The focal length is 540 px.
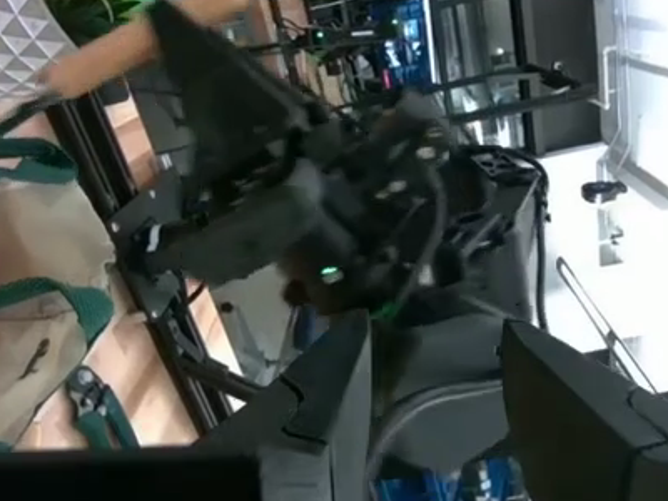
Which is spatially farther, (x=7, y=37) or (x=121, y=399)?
(x=121, y=399)

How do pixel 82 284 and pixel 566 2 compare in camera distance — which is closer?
pixel 82 284

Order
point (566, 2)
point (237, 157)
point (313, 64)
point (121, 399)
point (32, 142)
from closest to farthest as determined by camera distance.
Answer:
point (237, 157) < point (32, 142) < point (121, 399) < point (313, 64) < point (566, 2)

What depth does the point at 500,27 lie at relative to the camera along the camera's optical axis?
5.014 m

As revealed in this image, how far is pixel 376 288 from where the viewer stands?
25.2 cm

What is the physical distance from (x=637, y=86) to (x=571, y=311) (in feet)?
6.892

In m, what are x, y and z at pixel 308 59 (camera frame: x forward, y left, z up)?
(2.134, 0.095, 0.745)

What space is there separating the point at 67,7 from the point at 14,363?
0.819 ft

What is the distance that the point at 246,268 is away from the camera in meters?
0.194

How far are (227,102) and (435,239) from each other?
0.106 metres

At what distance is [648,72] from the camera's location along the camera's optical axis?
4.207m

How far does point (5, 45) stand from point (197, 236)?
298 millimetres

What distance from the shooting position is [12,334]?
0.951 feet

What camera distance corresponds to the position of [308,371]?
8.0 cm

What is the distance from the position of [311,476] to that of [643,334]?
511.7 centimetres

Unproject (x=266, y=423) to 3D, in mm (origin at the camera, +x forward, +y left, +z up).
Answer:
(66, 8, -21)

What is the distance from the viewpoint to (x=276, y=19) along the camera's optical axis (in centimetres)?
191.1

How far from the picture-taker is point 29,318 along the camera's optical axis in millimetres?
298

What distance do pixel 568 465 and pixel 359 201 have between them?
18.7 centimetres

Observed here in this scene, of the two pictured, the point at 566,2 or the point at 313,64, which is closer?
the point at 313,64

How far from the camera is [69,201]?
0.335 meters

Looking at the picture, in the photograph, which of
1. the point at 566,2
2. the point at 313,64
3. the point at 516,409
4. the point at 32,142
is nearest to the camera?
the point at 516,409

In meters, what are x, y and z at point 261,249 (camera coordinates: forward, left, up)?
(0.191, 0.024, 0.000)
